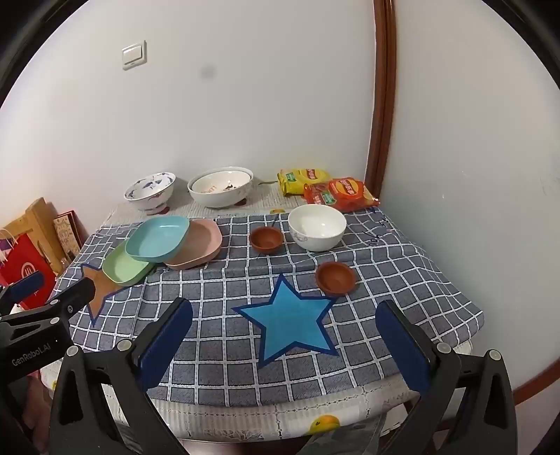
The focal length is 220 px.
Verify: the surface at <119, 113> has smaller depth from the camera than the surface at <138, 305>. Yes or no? No.
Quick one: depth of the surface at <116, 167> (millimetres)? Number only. 580
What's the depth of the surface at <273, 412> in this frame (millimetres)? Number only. 214
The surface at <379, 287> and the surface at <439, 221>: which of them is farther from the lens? surface at <439, 221>
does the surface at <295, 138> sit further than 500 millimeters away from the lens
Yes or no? Yes.
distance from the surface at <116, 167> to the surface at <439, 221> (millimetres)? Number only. 1070
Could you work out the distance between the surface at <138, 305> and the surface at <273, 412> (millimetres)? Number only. 297
